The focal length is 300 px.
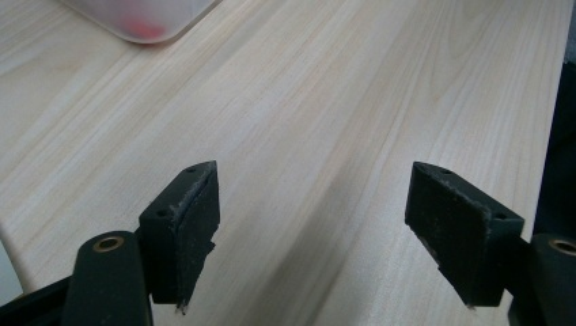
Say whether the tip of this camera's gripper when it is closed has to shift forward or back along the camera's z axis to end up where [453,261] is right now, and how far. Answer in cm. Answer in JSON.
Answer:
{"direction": "back", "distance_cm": 3.6}

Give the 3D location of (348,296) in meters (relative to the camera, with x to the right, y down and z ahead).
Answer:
(0.025, 0.056, 0.123)

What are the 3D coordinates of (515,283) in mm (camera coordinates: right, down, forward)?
(51, 27, 65)

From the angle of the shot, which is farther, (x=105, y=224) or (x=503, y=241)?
(x=105, y=224)

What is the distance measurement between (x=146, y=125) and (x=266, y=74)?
68mm

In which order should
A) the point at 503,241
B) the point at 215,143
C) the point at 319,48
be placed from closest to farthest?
the point at 503,241, the point at 215,143, the point at 319,48

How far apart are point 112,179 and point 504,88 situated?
0.225 meters

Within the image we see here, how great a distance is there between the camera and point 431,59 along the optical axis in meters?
0.183

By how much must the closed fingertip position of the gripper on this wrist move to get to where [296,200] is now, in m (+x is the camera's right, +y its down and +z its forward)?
(-0.006, 0.010, 0.024)

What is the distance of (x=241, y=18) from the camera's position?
0.176 meters

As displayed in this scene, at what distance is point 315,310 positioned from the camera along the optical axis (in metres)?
0.120

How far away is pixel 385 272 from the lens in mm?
129

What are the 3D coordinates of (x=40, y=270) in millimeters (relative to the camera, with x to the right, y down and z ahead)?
(-96, 42, 113)

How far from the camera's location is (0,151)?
0.421ft

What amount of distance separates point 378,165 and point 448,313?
0.072 m

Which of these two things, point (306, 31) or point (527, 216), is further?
point (306, 31)

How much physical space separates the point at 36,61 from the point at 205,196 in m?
0.137

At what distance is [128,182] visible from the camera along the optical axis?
0.428ft

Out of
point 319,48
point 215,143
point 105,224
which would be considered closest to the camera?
point 105,224

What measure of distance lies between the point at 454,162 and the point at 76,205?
18.1cm

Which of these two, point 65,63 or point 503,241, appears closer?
point 503,241

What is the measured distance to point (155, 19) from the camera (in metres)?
0.140

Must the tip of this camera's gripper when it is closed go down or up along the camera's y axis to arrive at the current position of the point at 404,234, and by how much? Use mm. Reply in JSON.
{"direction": "down", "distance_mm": 26}

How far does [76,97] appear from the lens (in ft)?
0.469

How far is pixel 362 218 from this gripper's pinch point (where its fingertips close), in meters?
0.039

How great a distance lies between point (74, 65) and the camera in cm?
14.9

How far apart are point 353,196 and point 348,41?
99 mm
